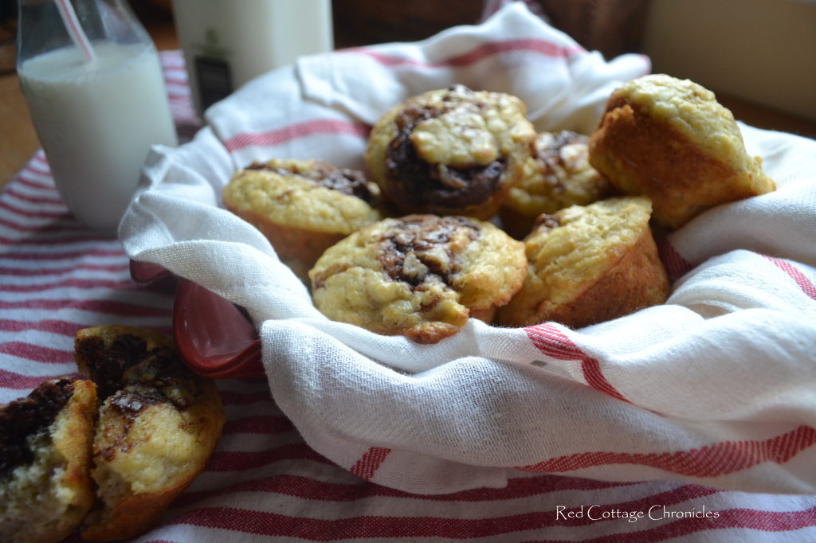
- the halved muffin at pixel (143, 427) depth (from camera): 22.1cm
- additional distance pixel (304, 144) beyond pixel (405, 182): 5.8cm
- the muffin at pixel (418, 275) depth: 25.8cm
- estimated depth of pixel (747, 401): 20.8cm
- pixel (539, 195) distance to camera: 31.0cm
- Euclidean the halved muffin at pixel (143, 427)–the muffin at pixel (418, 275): 10.2cm
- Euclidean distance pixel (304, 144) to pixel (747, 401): 22.8cm
